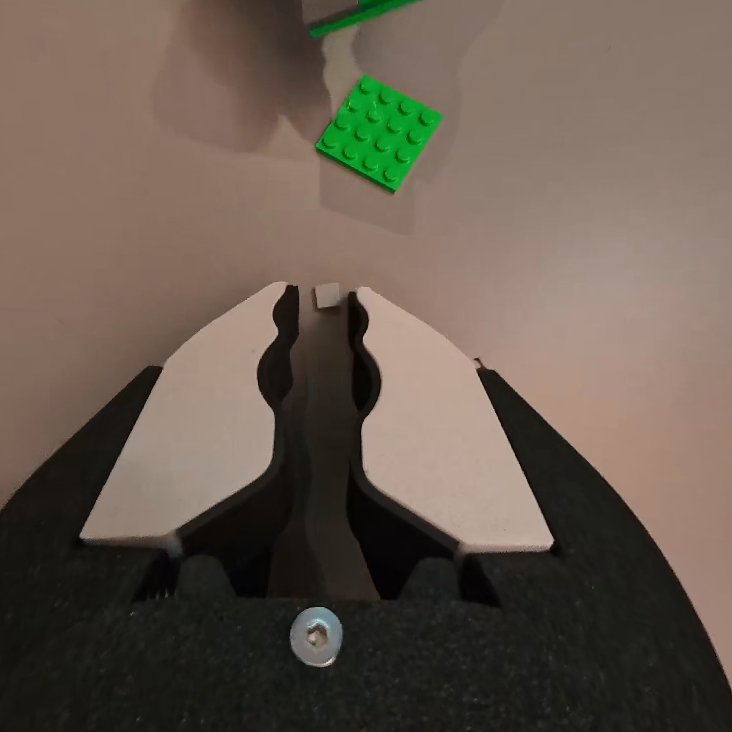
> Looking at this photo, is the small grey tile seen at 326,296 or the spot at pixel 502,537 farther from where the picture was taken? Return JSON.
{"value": "small grey tile seen at 326,296"}
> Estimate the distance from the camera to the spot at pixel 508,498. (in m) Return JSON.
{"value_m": 0.073}
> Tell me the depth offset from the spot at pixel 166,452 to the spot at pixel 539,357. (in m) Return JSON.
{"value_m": 0.076}
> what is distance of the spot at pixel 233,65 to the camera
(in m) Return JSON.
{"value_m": 0.151}
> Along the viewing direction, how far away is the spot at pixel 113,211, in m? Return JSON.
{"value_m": 0.145}
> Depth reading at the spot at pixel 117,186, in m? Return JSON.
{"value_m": 0.146}
